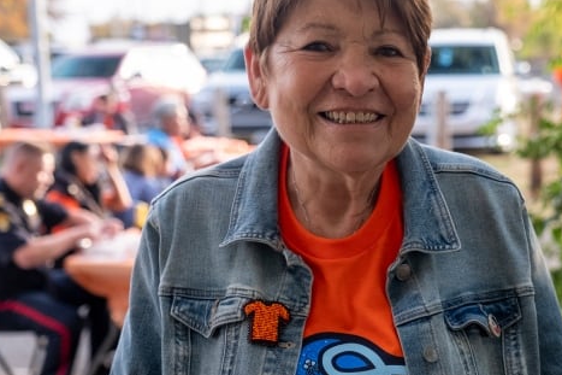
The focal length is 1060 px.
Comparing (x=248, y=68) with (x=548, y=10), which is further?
(x=548, y=10)

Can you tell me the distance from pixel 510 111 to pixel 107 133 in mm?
8478

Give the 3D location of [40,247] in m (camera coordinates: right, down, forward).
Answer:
(-1.36, 0.34, 6.08)

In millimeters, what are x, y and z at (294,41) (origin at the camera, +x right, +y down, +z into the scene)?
(22, -247, 1792)

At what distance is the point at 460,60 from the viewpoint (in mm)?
16610

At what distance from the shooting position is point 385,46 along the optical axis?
5.83ft

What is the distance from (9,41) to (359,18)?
4679 cm

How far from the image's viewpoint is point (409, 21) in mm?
1782

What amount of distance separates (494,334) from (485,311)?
41 millimetres

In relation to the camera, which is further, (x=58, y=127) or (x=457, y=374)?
(x=58, y=127)

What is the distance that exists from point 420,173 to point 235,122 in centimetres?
1516

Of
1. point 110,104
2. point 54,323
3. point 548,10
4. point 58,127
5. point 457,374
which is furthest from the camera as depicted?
point 58,127

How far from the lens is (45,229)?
22.2 ft

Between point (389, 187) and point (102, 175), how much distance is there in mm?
7547

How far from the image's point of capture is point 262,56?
6.17 feet

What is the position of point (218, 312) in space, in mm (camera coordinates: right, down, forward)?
(-105, 211, 1799)

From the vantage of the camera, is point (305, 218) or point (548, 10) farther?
point (548, 10)

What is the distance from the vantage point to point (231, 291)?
1811 millimetres

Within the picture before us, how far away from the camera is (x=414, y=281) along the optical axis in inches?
70.8

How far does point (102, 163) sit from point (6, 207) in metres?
2.83

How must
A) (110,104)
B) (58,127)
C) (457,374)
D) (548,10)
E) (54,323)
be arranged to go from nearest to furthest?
(457,374) → (548,10) → (54,323) → (110,104) → (58,127)

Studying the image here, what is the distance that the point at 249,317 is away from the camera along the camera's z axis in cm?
178

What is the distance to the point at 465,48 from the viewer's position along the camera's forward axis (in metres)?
16.6
